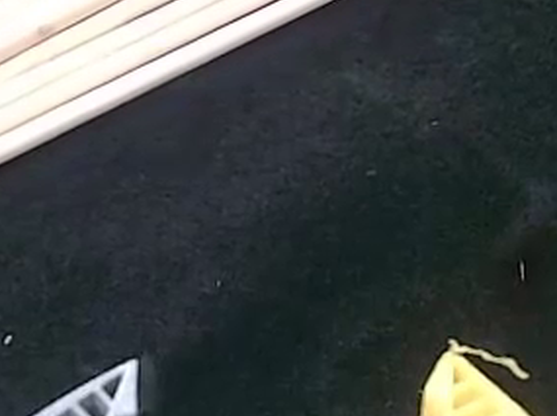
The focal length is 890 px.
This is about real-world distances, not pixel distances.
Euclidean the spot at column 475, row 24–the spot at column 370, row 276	72mm
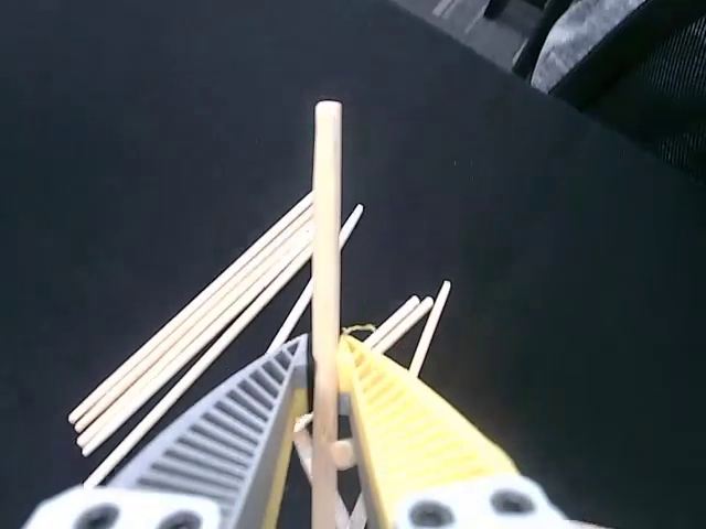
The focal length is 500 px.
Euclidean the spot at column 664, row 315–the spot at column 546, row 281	78mm
